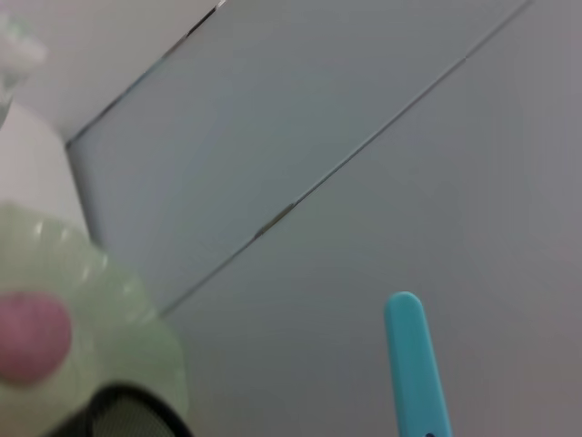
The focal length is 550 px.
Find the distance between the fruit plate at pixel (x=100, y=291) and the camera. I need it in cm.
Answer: 47.4 cm or so.
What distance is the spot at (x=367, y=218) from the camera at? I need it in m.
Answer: 0.439 m from the camera.
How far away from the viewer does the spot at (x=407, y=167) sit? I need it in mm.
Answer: Maybe 445 mm.
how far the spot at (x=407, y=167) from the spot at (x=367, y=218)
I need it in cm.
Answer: I get 5.3 cm.
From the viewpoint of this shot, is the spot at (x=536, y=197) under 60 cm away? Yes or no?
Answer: yes
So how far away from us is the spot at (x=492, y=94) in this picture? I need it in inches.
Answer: The depth is 17.3 in.
